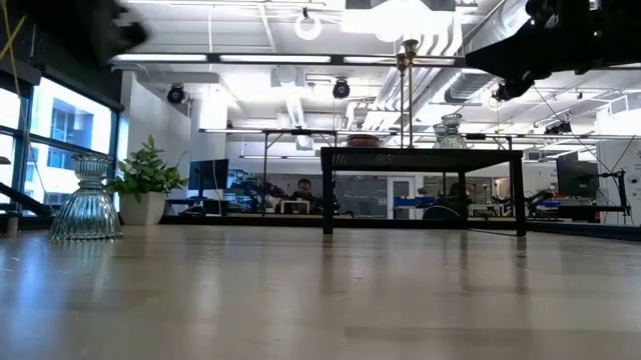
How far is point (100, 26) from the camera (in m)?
0.233
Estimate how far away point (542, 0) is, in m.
0.411
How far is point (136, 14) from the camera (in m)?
0.325
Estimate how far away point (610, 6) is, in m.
0.400
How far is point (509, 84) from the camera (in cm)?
50.3
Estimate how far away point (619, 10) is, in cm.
39.6
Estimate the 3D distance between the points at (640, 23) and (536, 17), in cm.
10.7
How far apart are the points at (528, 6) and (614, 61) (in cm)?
12.8
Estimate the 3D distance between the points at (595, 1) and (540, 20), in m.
0.062
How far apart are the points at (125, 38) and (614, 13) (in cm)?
56.6
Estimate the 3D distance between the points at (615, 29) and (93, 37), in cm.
52.4
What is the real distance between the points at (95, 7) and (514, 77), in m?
0.466
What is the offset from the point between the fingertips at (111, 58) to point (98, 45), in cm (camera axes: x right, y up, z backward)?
-0.5, 0.7, 0.6
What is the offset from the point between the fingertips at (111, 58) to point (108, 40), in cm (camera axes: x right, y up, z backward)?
0.1, 1.1, 0.5
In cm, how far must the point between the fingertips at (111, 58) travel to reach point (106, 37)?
1.4
